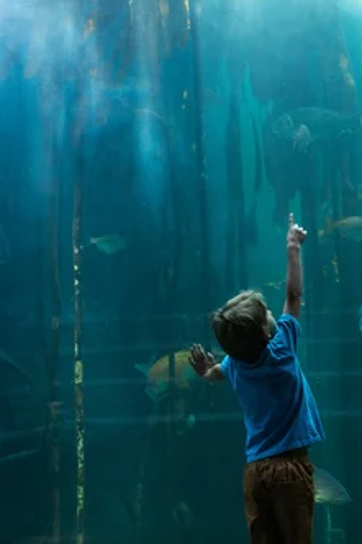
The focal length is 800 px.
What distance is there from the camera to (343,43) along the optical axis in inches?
173

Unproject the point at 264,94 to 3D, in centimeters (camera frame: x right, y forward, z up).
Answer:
(45, 430, 97)

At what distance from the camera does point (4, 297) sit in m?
4.08

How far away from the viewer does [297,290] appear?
272cm

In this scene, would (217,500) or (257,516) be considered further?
(217,500)

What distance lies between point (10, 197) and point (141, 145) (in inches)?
29.2

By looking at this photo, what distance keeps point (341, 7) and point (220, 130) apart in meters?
1.01

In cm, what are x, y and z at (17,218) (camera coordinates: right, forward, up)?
(-81, 405, 27)

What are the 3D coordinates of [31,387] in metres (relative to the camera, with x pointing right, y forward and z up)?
(-0.75, 4.21, -0.58)

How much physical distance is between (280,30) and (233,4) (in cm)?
32

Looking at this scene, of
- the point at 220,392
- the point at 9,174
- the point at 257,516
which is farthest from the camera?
the point at 220,392

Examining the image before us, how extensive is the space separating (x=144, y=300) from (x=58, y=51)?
141 centimetres

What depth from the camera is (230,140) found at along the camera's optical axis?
4.58 metres

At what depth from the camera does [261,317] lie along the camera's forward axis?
8.37 feet

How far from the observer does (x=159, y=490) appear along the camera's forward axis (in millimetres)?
4347

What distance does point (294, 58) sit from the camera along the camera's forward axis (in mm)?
4266

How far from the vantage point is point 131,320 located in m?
4.52

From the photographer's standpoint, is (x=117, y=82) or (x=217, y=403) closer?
(x=117, y=82)

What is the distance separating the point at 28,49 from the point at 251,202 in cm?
155

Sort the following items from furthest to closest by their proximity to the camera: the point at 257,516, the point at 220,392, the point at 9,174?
the point at 220,392, the point at 9,174, the point at 257,516

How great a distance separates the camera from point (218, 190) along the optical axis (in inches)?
184

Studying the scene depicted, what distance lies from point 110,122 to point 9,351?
4.12ft
